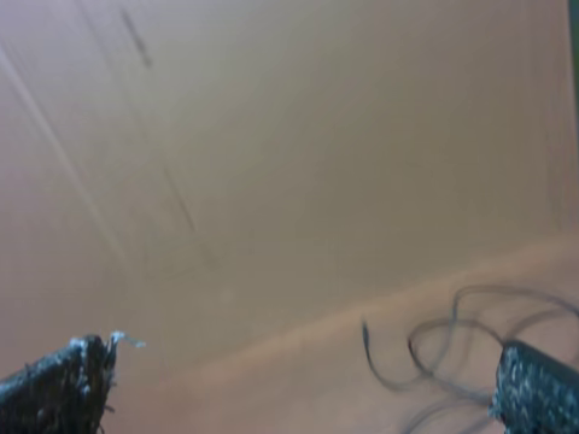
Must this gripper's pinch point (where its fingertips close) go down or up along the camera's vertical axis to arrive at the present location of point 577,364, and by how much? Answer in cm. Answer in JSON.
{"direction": "down", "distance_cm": 14.5}

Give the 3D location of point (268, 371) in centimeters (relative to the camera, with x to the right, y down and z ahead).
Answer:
(-3.4, 26.2, 66.4)

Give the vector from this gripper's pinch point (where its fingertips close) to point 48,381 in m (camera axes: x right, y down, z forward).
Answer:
(-0.049, -0.004, -0.022)

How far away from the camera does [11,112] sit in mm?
609

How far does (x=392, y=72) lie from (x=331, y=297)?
40.5 centimetres

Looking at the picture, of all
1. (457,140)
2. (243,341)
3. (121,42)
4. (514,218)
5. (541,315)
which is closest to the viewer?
(541,315)

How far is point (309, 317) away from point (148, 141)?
0.42m

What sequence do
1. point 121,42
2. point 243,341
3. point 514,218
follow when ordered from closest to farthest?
point 121,42 < point 514,218 < point 243,341

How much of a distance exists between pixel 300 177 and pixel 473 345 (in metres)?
0.36

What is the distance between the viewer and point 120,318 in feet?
2.42

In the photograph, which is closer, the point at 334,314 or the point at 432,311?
the point at 432,311

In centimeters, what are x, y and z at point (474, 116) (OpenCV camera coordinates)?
(30.3, -16.5, 62.1)

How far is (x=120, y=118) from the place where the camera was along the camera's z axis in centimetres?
61.6

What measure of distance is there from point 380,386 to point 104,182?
0.53 m

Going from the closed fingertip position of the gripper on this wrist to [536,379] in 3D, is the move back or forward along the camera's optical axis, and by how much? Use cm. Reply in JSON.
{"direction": "back", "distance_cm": 1.7}

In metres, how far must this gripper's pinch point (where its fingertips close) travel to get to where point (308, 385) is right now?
0.55

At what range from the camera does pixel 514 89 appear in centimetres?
60.6

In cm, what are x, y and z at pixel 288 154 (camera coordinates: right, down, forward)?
(0.0, -10.1, 63.9)

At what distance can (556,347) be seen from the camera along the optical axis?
485 mm

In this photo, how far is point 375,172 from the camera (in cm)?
65.1

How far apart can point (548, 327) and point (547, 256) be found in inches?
6.91

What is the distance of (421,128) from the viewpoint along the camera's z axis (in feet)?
2.06

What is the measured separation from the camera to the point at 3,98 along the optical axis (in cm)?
60.2

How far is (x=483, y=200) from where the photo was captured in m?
0.67

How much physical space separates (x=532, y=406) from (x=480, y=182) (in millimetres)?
651

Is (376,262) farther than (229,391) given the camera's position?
Yes

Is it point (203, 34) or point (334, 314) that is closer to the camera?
point (203, 34)
